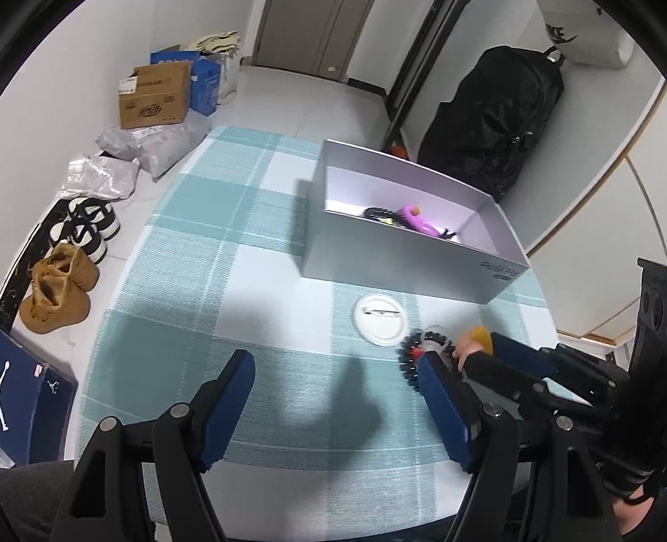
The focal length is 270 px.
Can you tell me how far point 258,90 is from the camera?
143.2 cm

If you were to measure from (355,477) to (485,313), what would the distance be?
0.187 metres

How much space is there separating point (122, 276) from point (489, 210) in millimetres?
326

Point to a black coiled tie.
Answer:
(379, 214)

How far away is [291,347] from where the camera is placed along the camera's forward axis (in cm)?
15.8

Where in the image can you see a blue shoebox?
[14,393]

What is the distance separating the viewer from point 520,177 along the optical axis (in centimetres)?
47.9

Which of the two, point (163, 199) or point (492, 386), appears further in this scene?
point (163, 199)

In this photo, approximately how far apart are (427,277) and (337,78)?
8.020 feet

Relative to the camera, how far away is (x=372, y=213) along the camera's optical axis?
24.5 cm

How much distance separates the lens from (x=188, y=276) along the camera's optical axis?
0.536 feet

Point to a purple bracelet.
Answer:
(419, 221)

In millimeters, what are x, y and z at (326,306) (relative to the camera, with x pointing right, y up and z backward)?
(-5, -24, -183)

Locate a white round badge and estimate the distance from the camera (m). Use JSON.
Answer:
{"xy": [382, 320], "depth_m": 0.187}

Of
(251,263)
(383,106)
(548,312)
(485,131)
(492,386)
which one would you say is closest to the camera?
(492,386)

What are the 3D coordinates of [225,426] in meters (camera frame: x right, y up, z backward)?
(-0.035, -0.049, -0.071)

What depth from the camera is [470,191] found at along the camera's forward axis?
239 millimetres

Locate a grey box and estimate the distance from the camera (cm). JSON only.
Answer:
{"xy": [401, 261], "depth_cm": 18.0}

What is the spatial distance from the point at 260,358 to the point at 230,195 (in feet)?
0.473

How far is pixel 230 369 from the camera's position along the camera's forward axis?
90 millimetres

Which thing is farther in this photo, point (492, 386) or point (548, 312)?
point (548, 312)

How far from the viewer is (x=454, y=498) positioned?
0.387 ft

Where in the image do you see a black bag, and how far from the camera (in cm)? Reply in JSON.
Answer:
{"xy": [489, 124], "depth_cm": 40.5}
